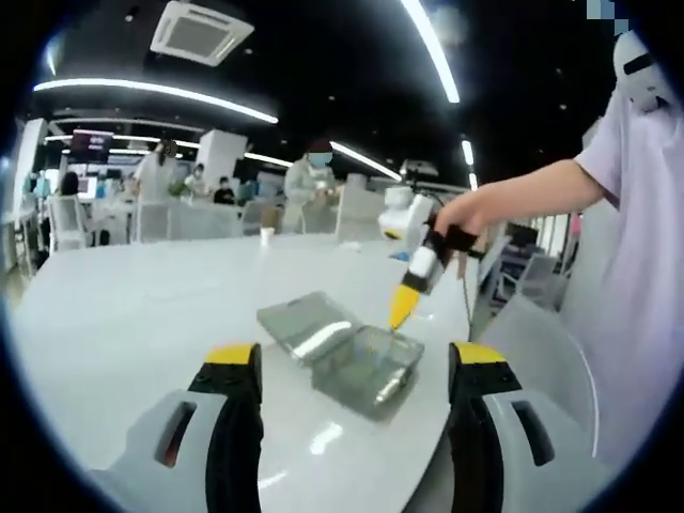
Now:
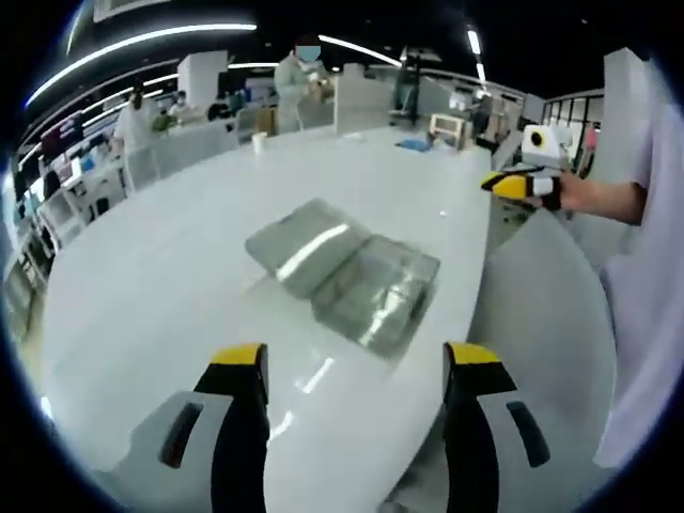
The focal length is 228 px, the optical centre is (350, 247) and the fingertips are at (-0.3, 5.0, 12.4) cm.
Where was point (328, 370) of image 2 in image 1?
[323, 428]
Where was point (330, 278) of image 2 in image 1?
[329, 353]
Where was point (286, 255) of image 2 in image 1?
[292, 330]
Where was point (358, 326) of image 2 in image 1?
[352, 395]
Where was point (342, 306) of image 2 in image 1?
[338, 378]
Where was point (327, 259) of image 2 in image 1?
[328, 337]
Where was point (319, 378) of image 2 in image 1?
[314, 434]
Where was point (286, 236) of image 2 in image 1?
[293, 315]
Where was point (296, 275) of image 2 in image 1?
[300, 346]
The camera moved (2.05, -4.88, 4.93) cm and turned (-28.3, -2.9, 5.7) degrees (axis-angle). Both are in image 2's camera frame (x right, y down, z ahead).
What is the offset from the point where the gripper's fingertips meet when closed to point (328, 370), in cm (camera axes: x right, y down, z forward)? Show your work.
Same point in image 1: (323, 428)
Lens distortion: too large to triangulate
Estimated depth ≈ 23.4 cm
Right of the camera ≈ -2.5 cm
Down from the camera ≈ 14.1 cm
Offset = (right, down, depth) - fingertips = (-2.5, 14.1, 23.4) - (-0.3, 5.0, 12.4) = (-2.2, 9.1, 11.0) cm
Between the fingers? no
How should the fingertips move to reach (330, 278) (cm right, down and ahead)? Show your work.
Same point in image 1: (329, 353)
Lens distortion: too large to triangulate
Estimated depth ≈ 29.9 cm
Right of the camera = (x - centre x) × depth / focal length = (330 - 350) × 29.9 / 228 = -2.6 cm
Down from the camera = (y - centre y) × depth / focal length = (278 - 247) × 29.9 / 228 = 4.1 cm
Offset = (right, down, depth) - fingertips = (-2.6, 4.1, 29.9) - (-0.3, 5.0, 12.4) = (-2.3, -0.9, 17.5) cm
Between the fingers? no
